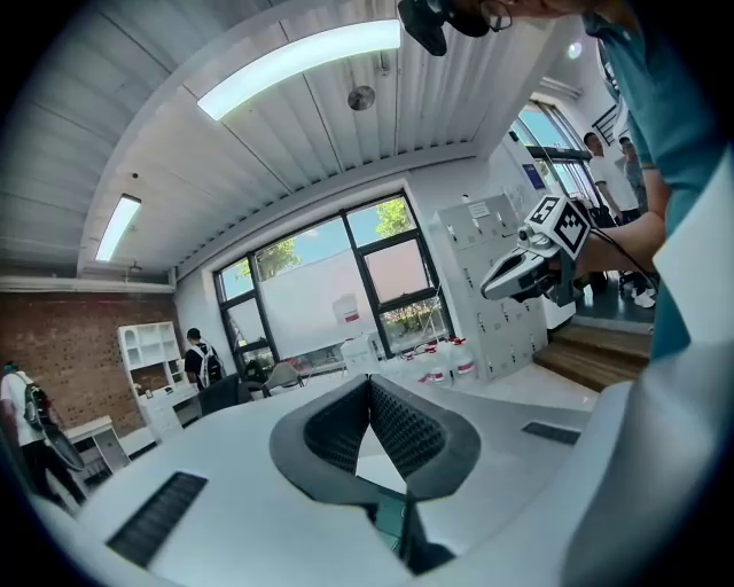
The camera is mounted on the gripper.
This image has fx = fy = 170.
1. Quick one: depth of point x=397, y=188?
99.9 in
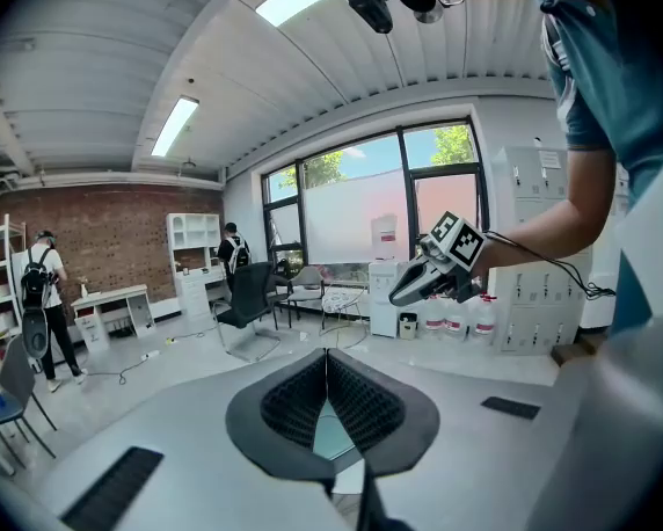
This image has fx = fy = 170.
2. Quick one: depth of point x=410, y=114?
69.7 in
